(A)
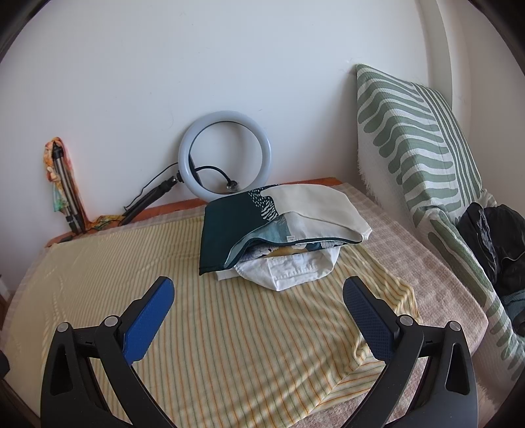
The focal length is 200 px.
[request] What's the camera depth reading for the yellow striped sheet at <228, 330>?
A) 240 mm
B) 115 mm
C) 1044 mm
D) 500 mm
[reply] A
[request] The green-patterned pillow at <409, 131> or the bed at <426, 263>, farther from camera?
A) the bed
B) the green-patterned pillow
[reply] B
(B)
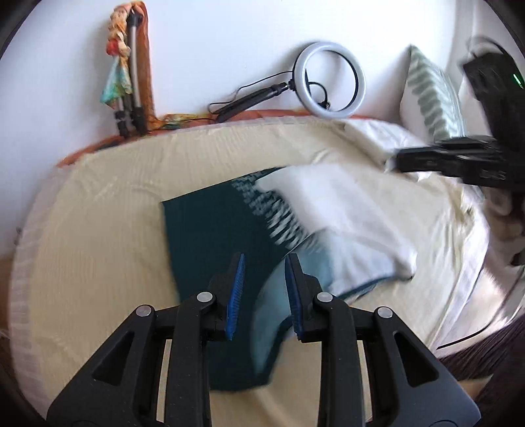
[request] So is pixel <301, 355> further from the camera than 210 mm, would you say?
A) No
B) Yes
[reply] A
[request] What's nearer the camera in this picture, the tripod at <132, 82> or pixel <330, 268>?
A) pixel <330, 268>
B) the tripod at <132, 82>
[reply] A
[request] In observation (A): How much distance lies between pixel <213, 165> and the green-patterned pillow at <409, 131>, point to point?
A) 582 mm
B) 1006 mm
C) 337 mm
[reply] A
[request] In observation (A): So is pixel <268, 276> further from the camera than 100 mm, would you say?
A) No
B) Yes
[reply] B
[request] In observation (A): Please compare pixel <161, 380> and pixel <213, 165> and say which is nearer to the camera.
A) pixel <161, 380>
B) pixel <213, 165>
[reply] A
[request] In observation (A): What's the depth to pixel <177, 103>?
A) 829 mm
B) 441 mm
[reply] B
